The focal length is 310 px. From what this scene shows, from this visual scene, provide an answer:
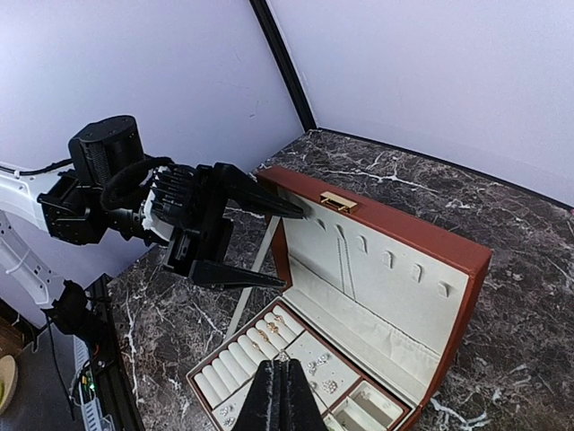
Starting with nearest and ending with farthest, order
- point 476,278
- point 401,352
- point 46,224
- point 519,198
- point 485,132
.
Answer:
point 476,278, point 401,352, point 46,224, point 519,198, point 485,132

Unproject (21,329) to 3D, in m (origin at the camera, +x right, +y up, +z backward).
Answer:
(-0.701, -0.309, -0.593)

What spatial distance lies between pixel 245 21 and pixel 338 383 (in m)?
0.812

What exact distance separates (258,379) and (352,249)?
0.643 ft

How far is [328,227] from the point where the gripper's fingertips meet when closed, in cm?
19.4

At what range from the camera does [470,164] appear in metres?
0.522

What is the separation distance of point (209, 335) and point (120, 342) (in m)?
0.214

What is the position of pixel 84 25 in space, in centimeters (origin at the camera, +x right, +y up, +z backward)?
(-42.5, 41.8, -49.1)

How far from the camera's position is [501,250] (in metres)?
0.363

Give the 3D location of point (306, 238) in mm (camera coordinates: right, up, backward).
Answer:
(29, -23, -320)

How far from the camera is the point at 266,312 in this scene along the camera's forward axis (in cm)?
38.0

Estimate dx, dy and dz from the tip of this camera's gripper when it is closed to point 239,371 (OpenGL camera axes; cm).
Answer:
(-4.6, -13.0, -23.5)

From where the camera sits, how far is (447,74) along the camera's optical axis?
1.455 feet

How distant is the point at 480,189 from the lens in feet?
1.501

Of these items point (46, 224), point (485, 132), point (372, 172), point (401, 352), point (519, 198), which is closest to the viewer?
point (401, 352)

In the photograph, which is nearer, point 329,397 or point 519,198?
point 329,397

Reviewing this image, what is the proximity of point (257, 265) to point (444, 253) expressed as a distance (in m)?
0.224

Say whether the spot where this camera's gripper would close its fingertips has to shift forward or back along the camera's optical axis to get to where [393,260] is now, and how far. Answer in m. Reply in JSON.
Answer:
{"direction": "forward", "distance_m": 0.129}

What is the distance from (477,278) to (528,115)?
39.9 centimetres

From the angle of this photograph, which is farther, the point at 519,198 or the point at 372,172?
the point at 372,172

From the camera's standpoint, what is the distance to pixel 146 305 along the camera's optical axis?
1.859 ft

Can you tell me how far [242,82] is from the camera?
0.758m

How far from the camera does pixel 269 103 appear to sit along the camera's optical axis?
825mm

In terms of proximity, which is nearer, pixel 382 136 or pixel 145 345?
pixel 145 345

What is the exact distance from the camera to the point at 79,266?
0.672m

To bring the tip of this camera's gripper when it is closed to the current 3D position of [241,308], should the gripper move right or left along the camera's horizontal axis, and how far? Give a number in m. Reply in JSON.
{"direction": "left", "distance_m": 0.045}

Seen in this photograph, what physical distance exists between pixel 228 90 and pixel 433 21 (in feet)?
1.714
